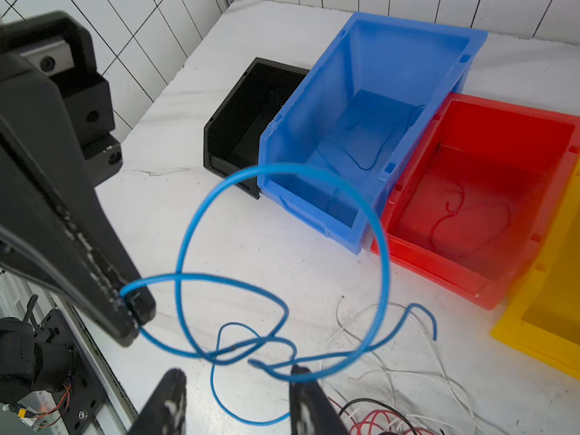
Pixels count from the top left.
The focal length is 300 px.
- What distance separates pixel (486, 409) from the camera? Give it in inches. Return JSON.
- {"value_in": 12.5}
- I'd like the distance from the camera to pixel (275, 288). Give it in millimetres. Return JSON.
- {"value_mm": 402}
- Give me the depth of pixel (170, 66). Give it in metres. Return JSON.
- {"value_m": 0.672}
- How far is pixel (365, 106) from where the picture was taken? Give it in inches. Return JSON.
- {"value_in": 18.8}
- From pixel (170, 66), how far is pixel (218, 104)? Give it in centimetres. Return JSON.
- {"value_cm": 22.3}
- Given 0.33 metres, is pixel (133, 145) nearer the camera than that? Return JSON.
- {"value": false}
